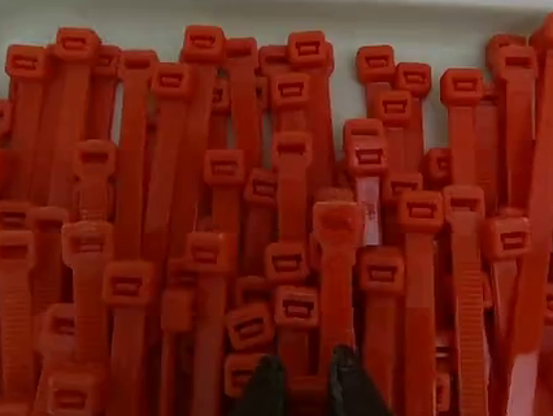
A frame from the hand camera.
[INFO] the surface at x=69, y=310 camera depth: 3.9 inches.
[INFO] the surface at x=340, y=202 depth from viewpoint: 4.0 inches.
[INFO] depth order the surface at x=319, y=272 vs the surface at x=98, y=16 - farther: The surface at x=98, y=16.
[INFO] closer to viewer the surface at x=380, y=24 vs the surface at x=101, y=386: The surface at x=101, y=386.
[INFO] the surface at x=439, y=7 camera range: 4.9 inches.
